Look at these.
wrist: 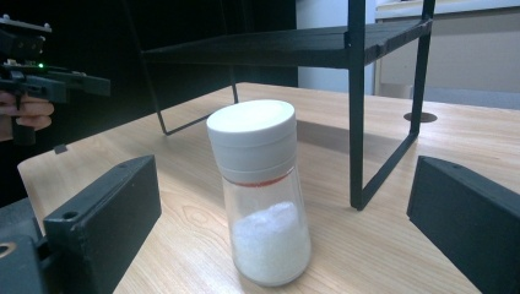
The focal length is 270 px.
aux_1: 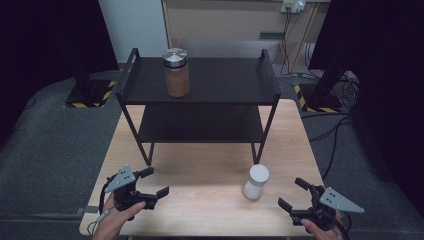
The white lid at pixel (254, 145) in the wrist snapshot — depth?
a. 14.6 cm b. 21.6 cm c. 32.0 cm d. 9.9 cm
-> a
